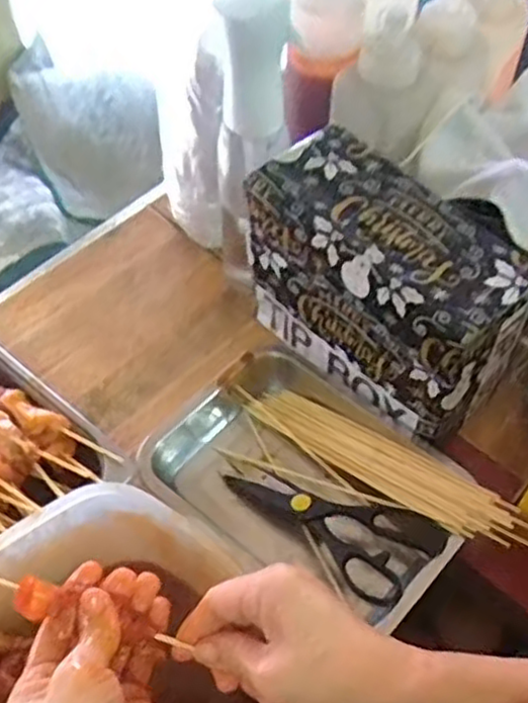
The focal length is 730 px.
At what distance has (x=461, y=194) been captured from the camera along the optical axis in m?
0.636

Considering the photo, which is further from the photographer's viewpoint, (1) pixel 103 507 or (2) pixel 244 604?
(1) pixel 103 507

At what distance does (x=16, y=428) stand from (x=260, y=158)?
1.033 feet

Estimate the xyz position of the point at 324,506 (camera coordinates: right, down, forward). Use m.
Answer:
(0.050, 0.129, 0.590)

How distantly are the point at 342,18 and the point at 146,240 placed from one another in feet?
0.941

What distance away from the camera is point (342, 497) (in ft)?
1.995

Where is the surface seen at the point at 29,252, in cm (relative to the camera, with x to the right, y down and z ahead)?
(-36.6, -14.9, 121.3)

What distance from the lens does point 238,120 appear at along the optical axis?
0.636m

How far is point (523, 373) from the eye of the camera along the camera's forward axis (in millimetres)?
683

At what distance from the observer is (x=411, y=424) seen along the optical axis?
624mm

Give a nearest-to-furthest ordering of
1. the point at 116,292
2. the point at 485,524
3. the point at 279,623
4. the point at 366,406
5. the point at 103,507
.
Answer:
the point at 279,623 → the point at 103,507 → the point at 485,524 → the point at 366,406 → the point at 116,292

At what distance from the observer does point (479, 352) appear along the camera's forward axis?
0.546 m

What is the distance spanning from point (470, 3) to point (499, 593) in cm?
54.3

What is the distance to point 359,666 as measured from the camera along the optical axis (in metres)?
0.345

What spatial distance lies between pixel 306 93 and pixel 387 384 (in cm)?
36.1

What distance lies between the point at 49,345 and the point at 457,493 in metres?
0.410

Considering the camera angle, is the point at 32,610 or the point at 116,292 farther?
the point at 116,292

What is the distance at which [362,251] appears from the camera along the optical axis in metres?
0.567

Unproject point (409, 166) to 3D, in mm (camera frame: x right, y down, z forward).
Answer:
(138, -171, 714)

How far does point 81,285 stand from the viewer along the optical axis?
2.559 ft

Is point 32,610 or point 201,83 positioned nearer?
point 32,610

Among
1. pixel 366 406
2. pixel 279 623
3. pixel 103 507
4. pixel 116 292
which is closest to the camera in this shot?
pixel 279 623

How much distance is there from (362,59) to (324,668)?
548 mm
